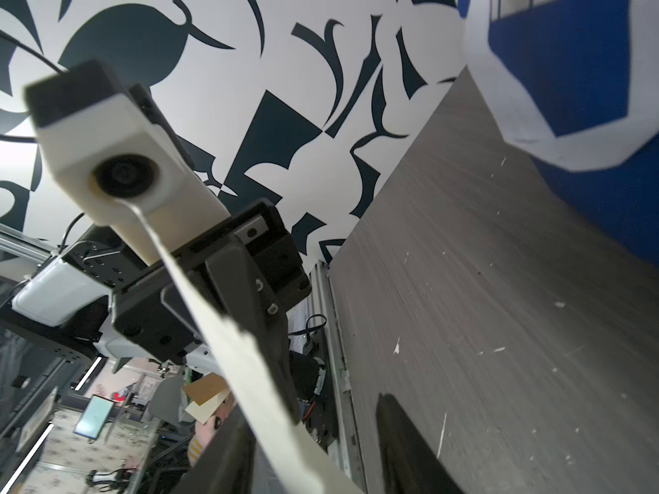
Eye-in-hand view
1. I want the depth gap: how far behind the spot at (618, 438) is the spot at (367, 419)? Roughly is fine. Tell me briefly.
Looks like 0.18 m.
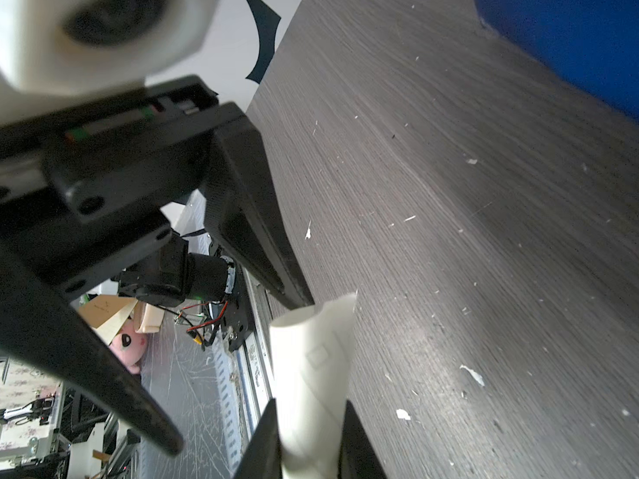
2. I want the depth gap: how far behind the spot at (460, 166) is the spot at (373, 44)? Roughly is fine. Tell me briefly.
Looks like 0.10 m.
